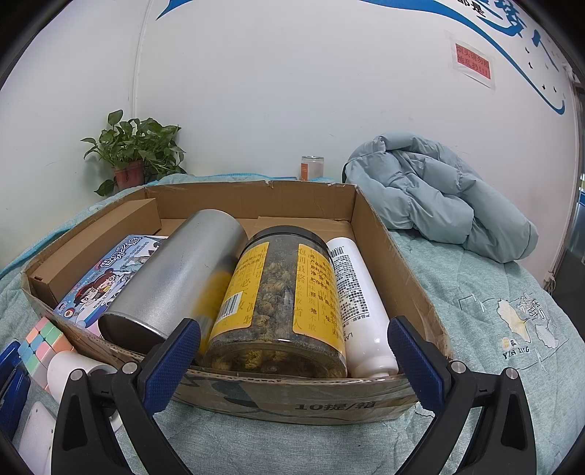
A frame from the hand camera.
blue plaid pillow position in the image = Can't see any blue plaid pillow
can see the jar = True
